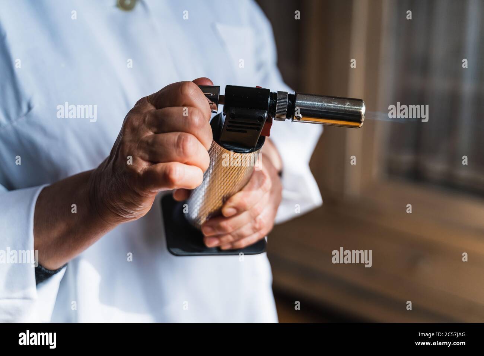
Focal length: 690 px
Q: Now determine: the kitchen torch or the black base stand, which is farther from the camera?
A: the black base stand
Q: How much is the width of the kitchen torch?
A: 12.2 centimetres
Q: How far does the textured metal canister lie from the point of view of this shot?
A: 54.7 centimetres
